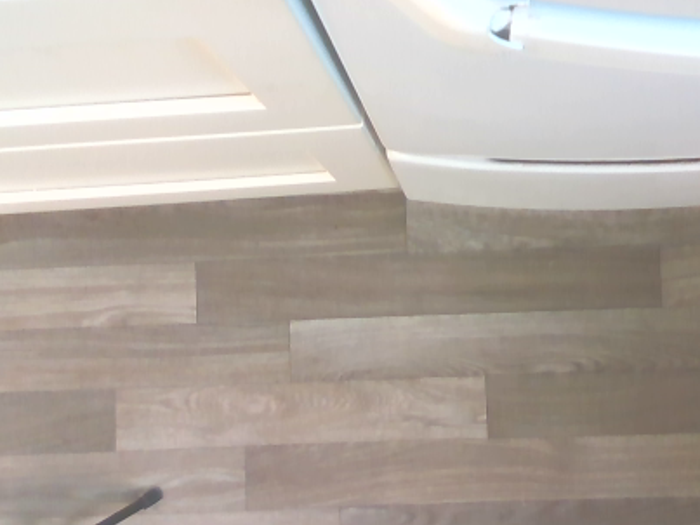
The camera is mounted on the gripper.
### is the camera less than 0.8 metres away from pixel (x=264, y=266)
nope

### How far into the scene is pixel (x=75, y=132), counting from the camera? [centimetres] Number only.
79.7

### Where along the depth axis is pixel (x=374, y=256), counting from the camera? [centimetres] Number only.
121.1

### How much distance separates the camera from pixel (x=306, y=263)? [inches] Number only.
48.1

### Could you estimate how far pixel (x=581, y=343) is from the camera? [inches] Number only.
46.6

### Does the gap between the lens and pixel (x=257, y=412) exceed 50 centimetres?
yep

